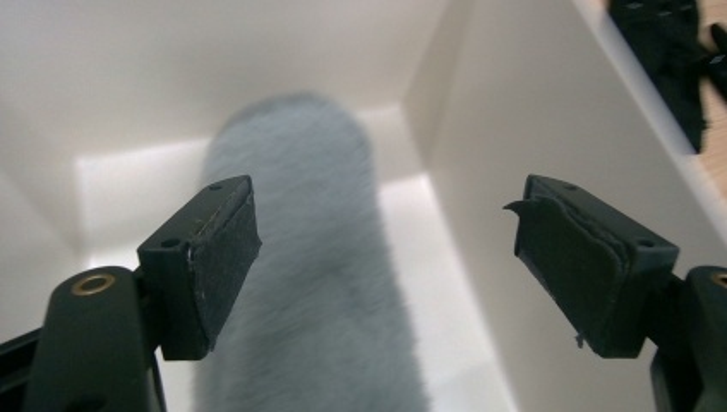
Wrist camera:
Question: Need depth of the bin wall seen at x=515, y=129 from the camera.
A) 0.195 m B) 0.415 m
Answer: A

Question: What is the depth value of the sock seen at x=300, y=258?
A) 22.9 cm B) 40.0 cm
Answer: A

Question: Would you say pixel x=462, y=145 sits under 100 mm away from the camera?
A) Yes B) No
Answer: B

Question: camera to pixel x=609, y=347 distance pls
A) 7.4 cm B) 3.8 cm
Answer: A

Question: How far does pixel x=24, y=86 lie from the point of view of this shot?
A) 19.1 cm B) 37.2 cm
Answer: A

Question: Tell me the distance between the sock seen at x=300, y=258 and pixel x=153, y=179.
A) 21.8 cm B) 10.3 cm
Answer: B

